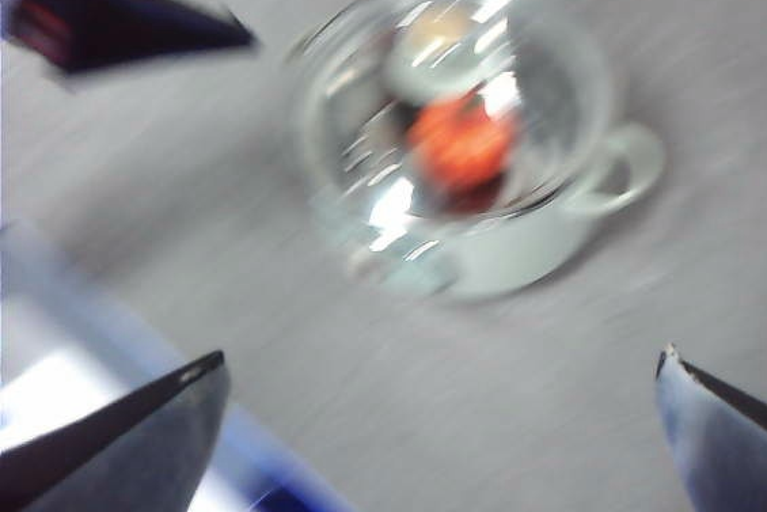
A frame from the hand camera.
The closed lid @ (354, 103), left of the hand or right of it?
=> left
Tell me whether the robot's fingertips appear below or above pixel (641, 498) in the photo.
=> above
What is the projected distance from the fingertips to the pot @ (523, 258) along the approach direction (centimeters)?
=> 30.2 cm
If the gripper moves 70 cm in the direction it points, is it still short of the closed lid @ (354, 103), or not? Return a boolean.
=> false
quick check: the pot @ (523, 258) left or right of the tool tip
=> right
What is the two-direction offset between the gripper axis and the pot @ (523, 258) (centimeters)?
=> right 5.8 cm; down 9.7 cm
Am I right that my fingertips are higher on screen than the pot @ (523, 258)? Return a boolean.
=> false
